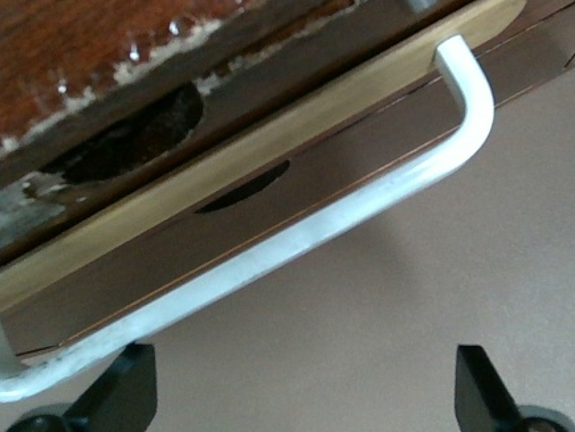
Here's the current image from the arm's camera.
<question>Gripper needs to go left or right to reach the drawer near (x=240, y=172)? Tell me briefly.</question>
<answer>From what I can see, left.</answer>
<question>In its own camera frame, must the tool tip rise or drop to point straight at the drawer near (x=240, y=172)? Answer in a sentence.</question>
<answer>That's a move up.</answer>
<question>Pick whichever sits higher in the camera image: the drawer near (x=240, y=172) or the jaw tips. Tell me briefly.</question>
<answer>The drawer near (x=240, y=172) is higher in the camera image.</answer>
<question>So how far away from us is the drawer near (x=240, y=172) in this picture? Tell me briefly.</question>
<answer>Approximately 15.3 centimeters.</answer>
